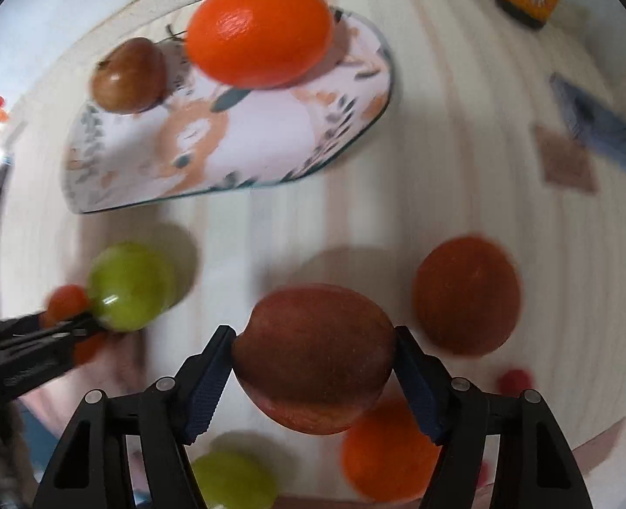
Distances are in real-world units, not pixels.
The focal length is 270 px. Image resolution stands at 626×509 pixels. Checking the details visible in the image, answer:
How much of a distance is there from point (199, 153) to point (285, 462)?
0.211 m

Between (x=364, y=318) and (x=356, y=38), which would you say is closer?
(x=364, y=318)

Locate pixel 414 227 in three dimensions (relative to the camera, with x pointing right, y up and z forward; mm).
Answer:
(56, 15, 140)

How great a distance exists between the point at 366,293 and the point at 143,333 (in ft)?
0.510

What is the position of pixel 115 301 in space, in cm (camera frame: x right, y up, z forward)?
(-10.5, -2.4, 11.4)

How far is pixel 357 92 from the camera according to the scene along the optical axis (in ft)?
0.439

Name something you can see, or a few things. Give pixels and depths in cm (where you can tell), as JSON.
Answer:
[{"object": "small red fruit", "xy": [516, 379], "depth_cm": 11.0}, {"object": "red apple", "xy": [313, 356], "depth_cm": 8.9}, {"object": "green apple", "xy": [231, 490]}, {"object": "plate", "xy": [236, 151], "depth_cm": 14.9}, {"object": "phone", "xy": [596, 129]}, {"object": "dark orange fruit", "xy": [465, 294]}]

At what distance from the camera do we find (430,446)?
0.090m

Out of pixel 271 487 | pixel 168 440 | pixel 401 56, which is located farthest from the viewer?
pixel 401 56

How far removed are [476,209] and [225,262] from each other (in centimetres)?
15.2

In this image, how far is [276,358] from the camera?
91 millimetres

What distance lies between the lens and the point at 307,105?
0.146 metres

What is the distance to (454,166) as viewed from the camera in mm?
139

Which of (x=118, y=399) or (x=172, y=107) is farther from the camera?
(x=172, y=107)

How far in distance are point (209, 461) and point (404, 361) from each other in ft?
0.435

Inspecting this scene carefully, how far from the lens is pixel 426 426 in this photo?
0.067m

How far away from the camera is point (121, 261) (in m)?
0.118

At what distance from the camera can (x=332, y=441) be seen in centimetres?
13.7
